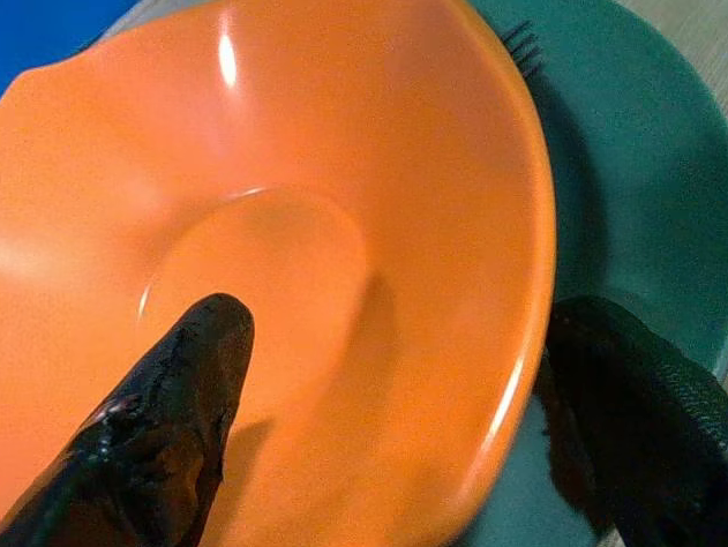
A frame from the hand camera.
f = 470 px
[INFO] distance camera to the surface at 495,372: 7 cm
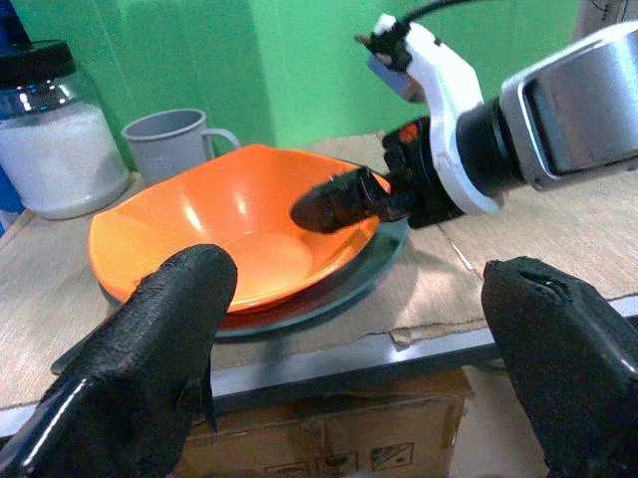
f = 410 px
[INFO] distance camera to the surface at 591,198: 36 cm
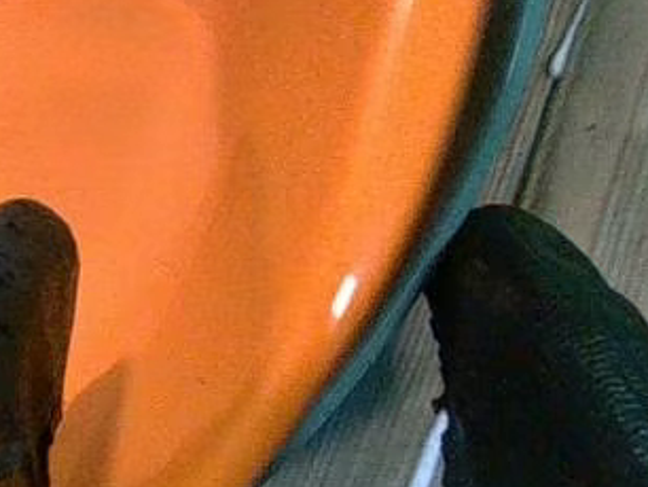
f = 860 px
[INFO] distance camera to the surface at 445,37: 8 cm
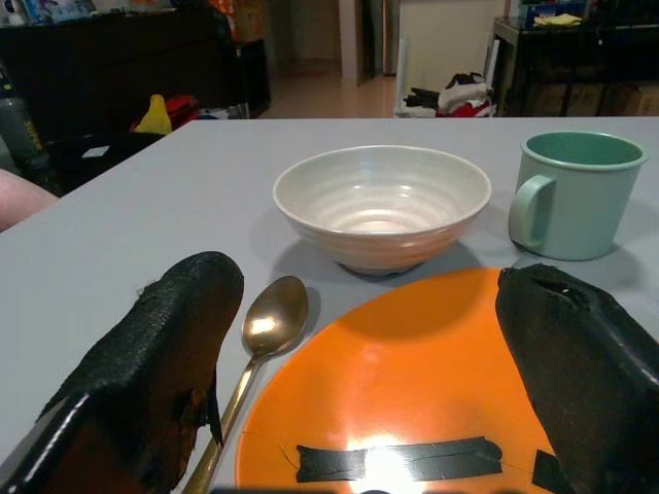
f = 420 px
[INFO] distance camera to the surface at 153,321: 7 cm
